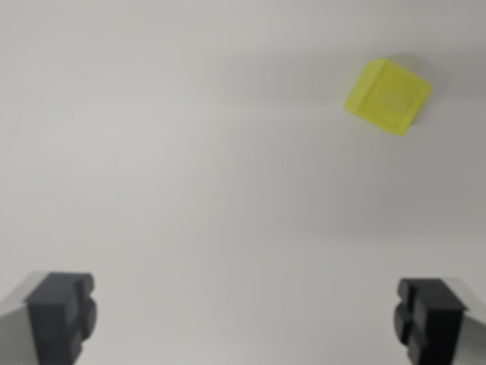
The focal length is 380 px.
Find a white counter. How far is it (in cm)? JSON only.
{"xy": [190, 167], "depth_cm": 43.4}
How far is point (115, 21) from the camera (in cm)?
39.6
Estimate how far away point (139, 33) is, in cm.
39.9
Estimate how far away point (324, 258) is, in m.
0.46
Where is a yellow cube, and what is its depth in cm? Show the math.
Location: (386, 96)
Opposite edges: (358, 79), (417, 113)
Apparent size = sqrt((417 - 358)**2 + (113 - 79)**2) = 68 px
True size ~ 6.4 cm
Depth = focal length * true size / apparent size = 380 * 6.4 / 68 = 35.8 cm
